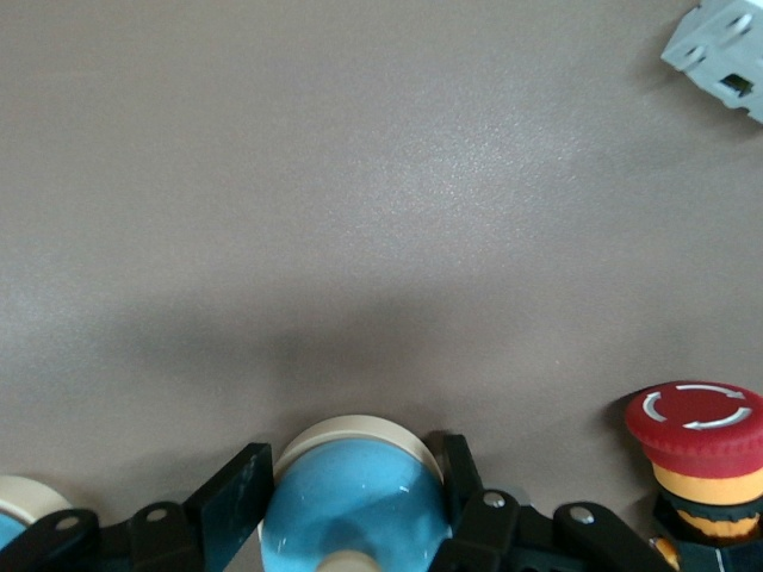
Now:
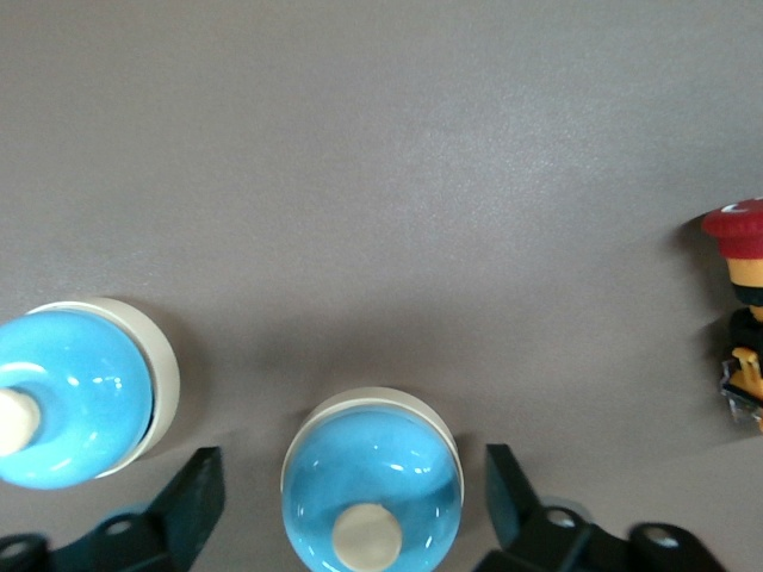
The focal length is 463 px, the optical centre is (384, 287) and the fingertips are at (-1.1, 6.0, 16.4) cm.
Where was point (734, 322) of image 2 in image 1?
[658, 512]
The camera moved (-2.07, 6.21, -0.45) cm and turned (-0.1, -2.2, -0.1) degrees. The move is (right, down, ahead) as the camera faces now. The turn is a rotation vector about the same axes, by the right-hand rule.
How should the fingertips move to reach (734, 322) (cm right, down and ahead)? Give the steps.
In image 1: (658, 512)
Lens distortion: small
Corrected for the turn = (658, 512) rotated by (0.1, 2.2, 0.1) degrees = (682, 517)
Disparity in y = 517 − 322 = 195 px
Pixels from centre = 517 − 287 = 230 px
Depth = (focal length × move down − pixels from centre × move ahead) ÷ disparity = (463 × 6.21 − 230 × (-0.45)) ÷ 195 = (2875.23 − (-103.5)) ÷ 195 = 2978.73 ÷ 195 = 15.3 cm
Right of the camera = (x − centre x) × depth ÷ focal length = (734 − 384) × 15.3 ÷ 463 = 11.6 cm
Down from the camera = (y − centre y) × depth ÷ focal length = (322 − 287) × 15.3 ÷ 463 = 1.2 cm
From the fingertips = (right, down, depth) − fingertips = (11.6, 1.2, 15.3) − (-1.1, 6.0, 16.4) = (12.7, -4.8, -1.1) cm
Is that point where the fingertips would close? no
